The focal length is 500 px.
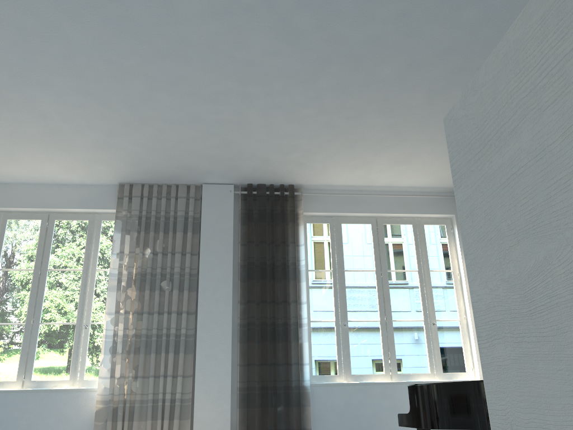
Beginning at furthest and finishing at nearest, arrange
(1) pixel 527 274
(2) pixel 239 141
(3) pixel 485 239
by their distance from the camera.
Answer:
1. (2) pixel 239 141
2. (3) pixel 485 239
3. (1) pixel 527 274

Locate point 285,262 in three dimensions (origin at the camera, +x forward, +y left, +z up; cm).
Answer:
(571, 2, -48)

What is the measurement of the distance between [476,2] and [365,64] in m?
0.91

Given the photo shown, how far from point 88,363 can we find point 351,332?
2925 mm

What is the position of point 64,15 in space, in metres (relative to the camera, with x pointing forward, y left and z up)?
(3.40, 1.52, 1.40)

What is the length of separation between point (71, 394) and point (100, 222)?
6.33ft

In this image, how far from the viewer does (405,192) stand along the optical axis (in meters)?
6.34

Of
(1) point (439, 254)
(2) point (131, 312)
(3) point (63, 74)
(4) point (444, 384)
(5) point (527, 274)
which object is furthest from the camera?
(1) point (439, 254)

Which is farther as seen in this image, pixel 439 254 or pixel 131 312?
pixel 439 254

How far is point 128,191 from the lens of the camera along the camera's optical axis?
231 inches

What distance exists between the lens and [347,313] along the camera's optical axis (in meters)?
5.81

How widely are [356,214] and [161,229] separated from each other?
237 cm

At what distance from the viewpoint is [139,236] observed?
5.74 meters

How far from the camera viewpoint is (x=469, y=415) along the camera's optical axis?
10.5 feet

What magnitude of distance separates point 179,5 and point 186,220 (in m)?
2.96

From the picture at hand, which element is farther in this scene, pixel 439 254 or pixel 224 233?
pixel 439 254

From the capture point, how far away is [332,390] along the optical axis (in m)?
5.39

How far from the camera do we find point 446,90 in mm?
4313

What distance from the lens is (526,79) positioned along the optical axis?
0.42 meters

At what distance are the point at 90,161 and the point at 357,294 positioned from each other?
338 centimetres

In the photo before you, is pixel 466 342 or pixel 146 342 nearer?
pixel 146 342

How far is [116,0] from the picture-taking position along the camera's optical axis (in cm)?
328

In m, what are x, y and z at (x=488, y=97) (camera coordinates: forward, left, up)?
(0.49, -0.20, 0.12)
